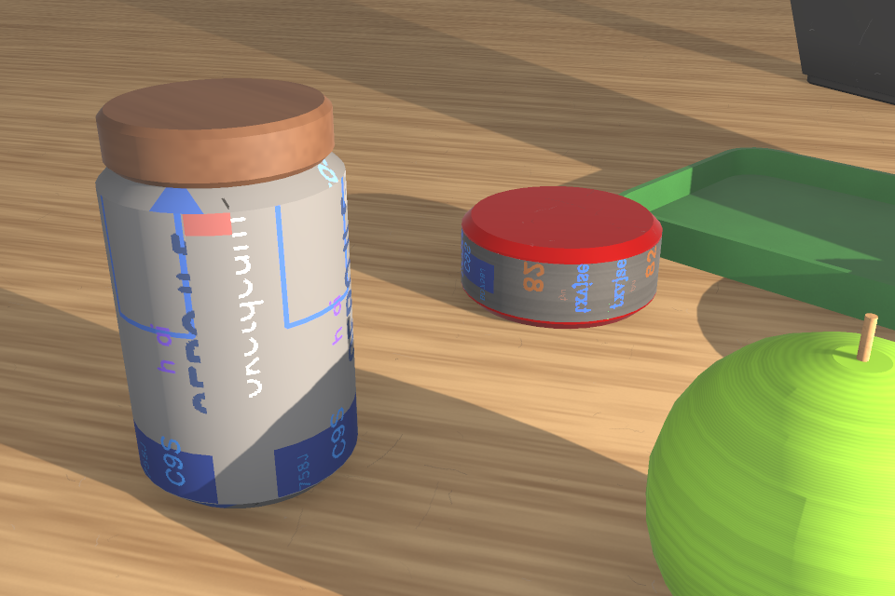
distance camera the can seen at <560, 256>
37.3 cm
Looking at this photo, what's the depth of the jar seen at <231, 285>?
24.7 cm
Please compute the straight-line distance between the point at <509, 254> and the jar seen at <231, 285>.
15.5 cm
How far away from the viewer does the point at <392, 113> sit?
70.9 cm
What is the depth value of the point at <396, 528>?
27.5 cm
At what distance from the camera does the point at <509, 254> appear?
37.9 cm
Where along the depth axis is the point at <740, 477>, counting from the camera?
19.4 cm
